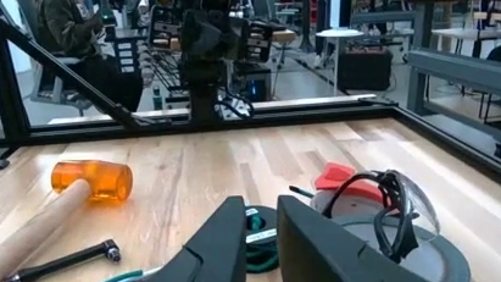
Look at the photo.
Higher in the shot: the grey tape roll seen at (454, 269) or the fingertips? the fingertips
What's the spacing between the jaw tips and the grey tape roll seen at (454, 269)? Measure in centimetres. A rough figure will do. 20
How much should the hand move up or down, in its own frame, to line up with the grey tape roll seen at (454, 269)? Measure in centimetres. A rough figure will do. down by 10
